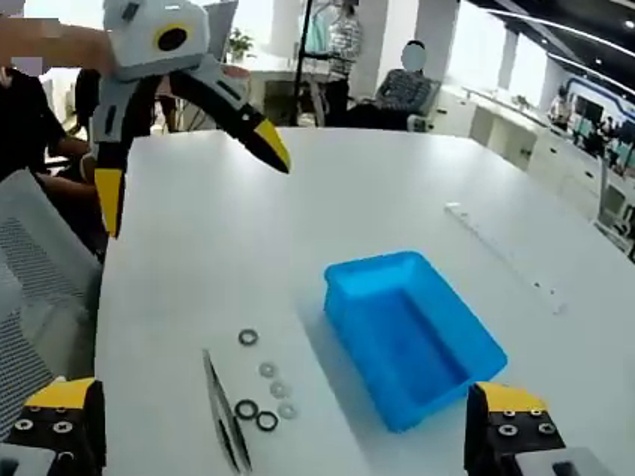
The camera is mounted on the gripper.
Prompt: From the container at pixel (437, 389), how far is point (484, 80)?
Response: 564.6 centimeters.

Prompt: depth from camera for point (146, 302)
Response: 29.5 centimeters.

Prompt: Can the camera see the washers right now? (Y/N)
Response: Y.

